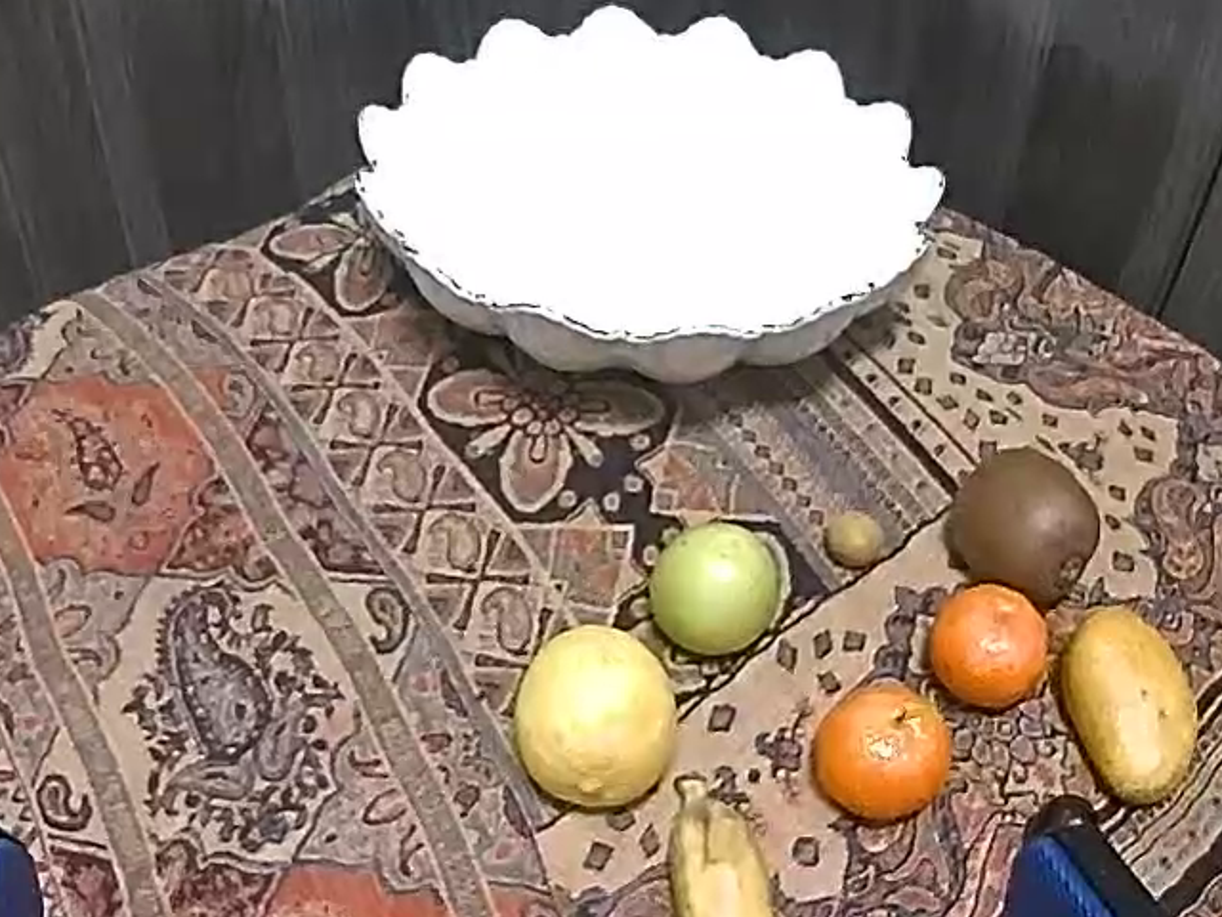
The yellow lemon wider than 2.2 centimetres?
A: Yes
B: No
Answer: A
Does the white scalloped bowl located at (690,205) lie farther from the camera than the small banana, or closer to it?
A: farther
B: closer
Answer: A
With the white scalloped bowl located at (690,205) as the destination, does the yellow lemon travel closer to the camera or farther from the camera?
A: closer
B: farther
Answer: B
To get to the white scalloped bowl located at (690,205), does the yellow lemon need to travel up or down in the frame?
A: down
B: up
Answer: B
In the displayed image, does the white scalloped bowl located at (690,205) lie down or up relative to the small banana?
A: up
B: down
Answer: A
